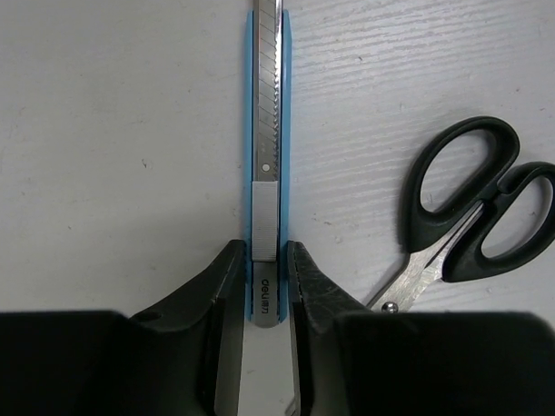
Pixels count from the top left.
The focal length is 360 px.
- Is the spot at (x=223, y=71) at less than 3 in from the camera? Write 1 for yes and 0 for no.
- 0
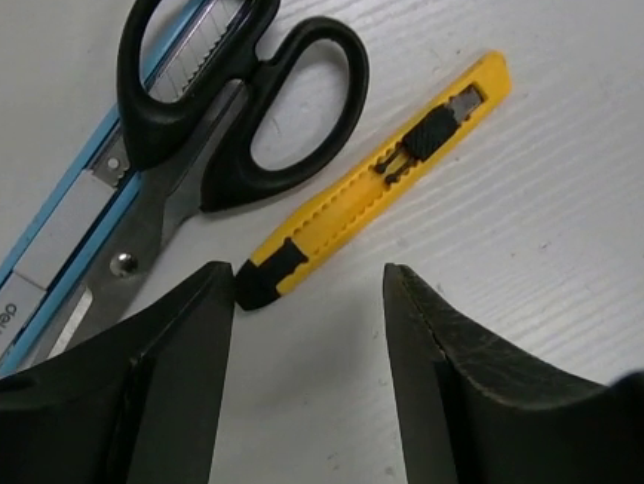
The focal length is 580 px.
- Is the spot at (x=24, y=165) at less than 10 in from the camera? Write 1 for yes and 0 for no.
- 1
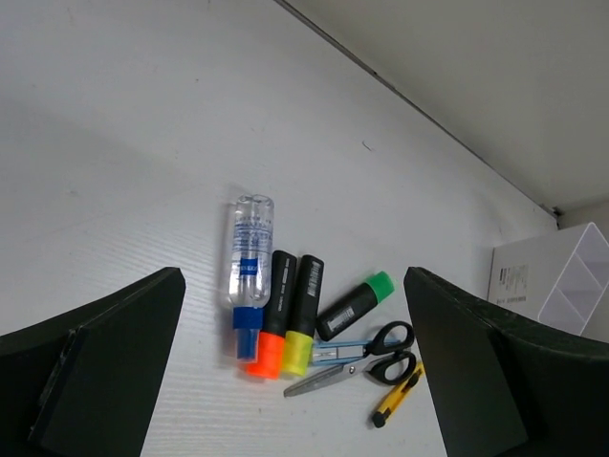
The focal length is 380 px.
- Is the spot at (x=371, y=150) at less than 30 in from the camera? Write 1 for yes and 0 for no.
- 1
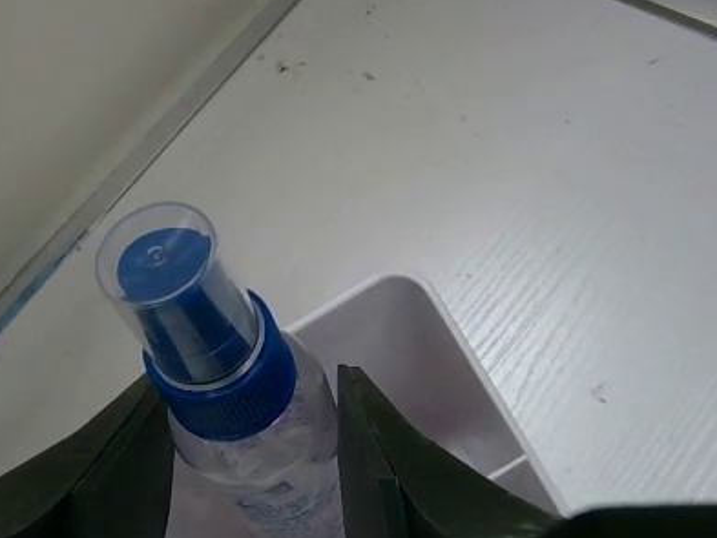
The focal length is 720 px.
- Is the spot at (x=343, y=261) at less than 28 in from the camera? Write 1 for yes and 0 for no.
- 1
